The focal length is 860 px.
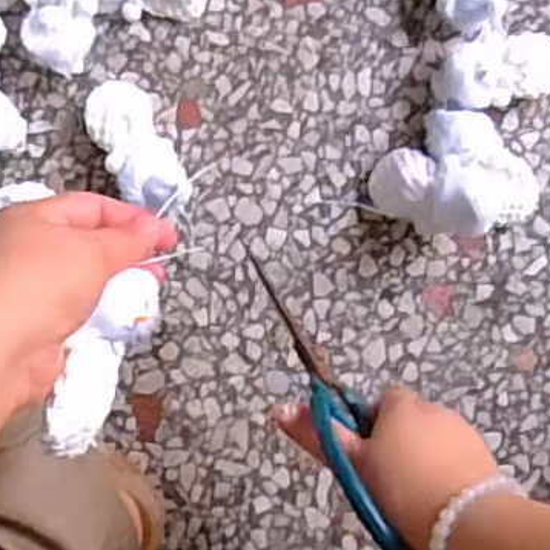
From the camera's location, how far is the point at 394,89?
575 millimetres

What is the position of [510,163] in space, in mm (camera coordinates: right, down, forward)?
(156, -73, 561)

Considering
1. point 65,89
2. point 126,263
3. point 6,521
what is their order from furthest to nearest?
1. point 65,89
2. point 6,521
3. point 126,263

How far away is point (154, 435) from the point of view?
569 millimetres

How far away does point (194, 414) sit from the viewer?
57.0 cm

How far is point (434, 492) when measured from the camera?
370 mm

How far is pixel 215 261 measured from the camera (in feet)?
1.874

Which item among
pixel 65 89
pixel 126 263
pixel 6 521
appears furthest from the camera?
pixel 65 89

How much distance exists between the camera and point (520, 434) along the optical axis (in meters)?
0.579

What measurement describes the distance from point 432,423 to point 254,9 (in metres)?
0.308

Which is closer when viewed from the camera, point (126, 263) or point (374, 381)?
point (126, 263)

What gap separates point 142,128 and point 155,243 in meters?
0.174

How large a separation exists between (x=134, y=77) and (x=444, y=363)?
279mm

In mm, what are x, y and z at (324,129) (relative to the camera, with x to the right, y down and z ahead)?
(33, -97, 573)

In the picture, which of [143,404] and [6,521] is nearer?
[6,521]

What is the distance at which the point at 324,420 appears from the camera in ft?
1.355

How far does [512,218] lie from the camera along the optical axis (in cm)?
56.9

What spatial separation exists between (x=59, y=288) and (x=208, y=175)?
0.811ft

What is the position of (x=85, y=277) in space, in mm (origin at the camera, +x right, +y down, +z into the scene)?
(-75, 1, 349)

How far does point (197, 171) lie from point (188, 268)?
64mm

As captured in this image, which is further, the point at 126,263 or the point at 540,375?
the point at 540,375

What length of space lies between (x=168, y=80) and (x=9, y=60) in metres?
0.103

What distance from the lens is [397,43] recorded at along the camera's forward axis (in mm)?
573
